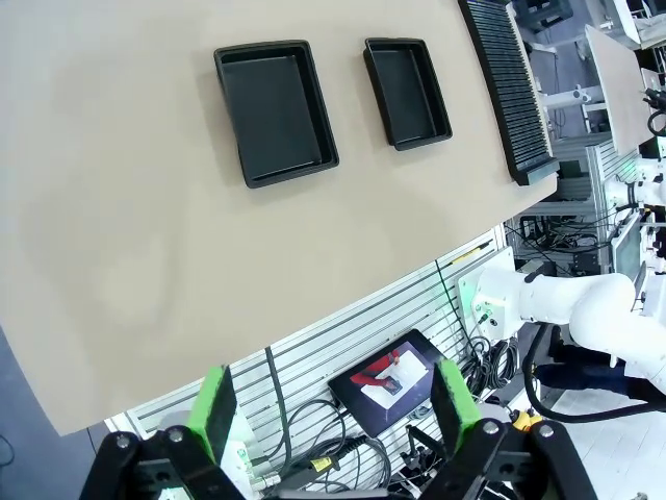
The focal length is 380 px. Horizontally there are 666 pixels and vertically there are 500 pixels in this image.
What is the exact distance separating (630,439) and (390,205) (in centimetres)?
329.6

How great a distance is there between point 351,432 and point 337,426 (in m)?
0.042

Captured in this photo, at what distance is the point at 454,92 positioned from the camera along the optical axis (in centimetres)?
66.8

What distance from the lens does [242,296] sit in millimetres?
484

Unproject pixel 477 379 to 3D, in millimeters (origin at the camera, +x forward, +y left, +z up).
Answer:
(937, -391, -340)

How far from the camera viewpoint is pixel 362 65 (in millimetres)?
555

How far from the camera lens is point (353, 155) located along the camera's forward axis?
0.559 metres

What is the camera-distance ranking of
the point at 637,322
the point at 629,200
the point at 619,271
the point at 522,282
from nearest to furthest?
the point at 637,322 → the point at 522,282 → the point at 629,200 → the point at 619,271

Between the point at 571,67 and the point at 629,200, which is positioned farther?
the point at 571,67

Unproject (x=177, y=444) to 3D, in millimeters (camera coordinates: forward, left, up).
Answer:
(90, 44, -53)

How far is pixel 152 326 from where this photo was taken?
42.4 centimetres

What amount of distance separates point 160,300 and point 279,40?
0.397 meters

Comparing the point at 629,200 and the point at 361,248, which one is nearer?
the point at 361,248

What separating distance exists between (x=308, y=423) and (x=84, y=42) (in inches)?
29.69

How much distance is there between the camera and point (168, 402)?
556 millimetres

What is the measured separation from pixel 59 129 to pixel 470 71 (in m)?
0.749

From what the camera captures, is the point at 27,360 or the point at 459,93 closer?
the point at 27,360

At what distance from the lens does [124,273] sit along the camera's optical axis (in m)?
0.403

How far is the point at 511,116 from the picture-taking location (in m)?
0.736

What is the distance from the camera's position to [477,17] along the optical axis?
0.671 meters

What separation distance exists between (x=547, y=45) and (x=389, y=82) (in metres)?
3.025

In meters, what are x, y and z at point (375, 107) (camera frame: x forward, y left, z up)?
(0.574, -0.066, 0.238)

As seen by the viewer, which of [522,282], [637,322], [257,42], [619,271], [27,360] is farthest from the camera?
[619,271]
